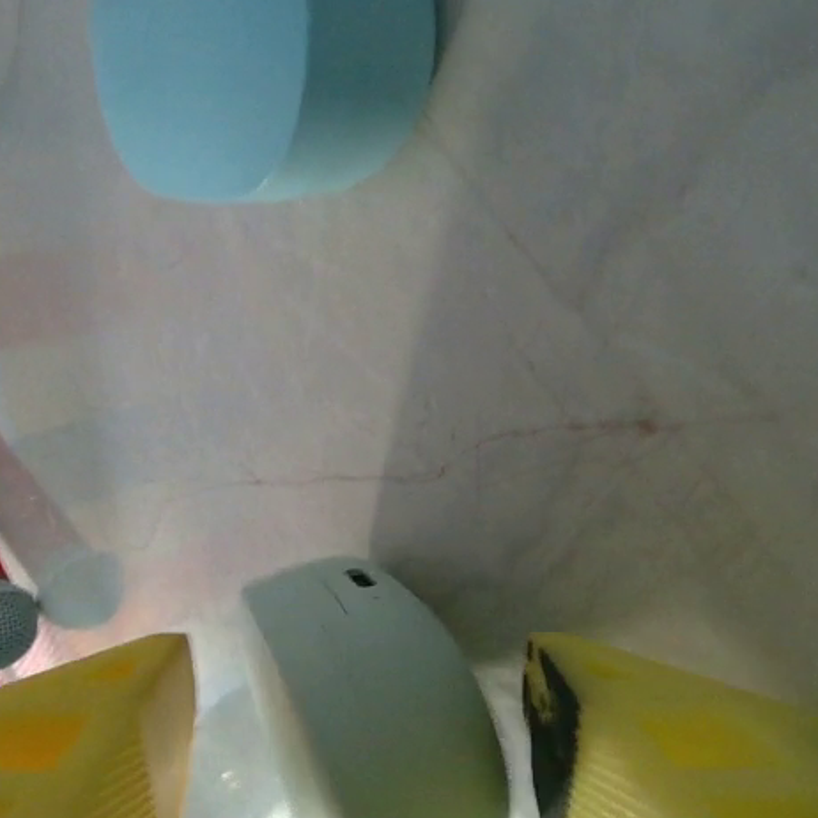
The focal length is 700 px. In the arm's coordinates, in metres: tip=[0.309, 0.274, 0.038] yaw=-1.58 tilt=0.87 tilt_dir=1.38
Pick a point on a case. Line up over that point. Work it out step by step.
Case: pixel (360, 707)
Where the gripper would land: (358, 670)
Offset right in the picture ~ 0.004 m
Offset up in the picture ~ -0.003 m
Picture right, in the arm's axes = (cos(yaw), sin(yaw)) = (cos(-1.58), sin(-1.58)) = (-0.009, -1.000)
Picture up, in the arm's axes = (-sin(yaw), cos(yaw)) = (1.000, -0.009)
Move = offset right * picture right + offset up * picture up = 0.004 * (-0.009, -1.000) + (-0.003) * (1.000, -0.009) = (-0.003, -0.004) m
Target = tip + move = (0.309, 0.274) + (-0.003, -0.004) = (0.306, 0.270) m
Length of the move = sqrt((-0.003)**2 + (-0.004)**2) = 0.005 m
Lined up before the move (within 0.02 m)? 0.005 < 0.02, so yes
